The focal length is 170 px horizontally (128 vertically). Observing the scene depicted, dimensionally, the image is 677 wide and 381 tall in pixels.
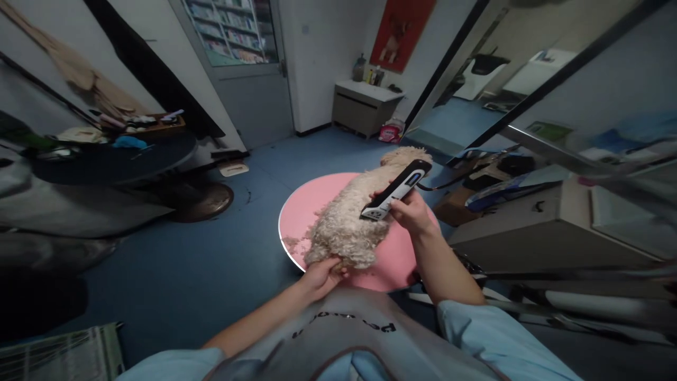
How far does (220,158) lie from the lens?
6.193ft

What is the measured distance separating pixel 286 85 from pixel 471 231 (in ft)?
8.310

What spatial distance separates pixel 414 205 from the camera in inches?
11.85

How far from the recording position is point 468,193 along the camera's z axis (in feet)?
5.314

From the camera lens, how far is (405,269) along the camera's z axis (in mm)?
629

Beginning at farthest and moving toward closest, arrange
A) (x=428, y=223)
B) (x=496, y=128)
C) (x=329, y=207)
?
1. (x=496, y=128)
2. (x=329, y=207)
3. (x=428, y=223)

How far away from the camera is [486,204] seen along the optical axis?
138.9 centimetres

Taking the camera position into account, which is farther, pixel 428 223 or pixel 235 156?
pixel 235 156

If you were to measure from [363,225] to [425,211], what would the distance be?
0.398ft

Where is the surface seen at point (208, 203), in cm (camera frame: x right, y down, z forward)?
(-122.4, 13.3, 160.9)

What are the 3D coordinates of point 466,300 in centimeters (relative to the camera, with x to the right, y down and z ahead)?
(23.5, 25.2, 29.4)

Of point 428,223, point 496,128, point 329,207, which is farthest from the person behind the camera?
point 496,128

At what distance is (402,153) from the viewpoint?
0.605 meters

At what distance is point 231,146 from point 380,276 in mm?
2054

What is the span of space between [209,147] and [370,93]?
198.1cm

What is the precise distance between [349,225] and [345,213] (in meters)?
0.036

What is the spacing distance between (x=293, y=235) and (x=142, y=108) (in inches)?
56.90

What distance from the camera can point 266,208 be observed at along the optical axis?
1748 mm

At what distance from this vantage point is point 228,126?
5.421 ft

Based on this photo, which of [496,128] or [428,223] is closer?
[428,223]

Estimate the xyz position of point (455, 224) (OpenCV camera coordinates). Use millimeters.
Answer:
(1166, 397, 1585)

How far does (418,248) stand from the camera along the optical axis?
13.03 inches
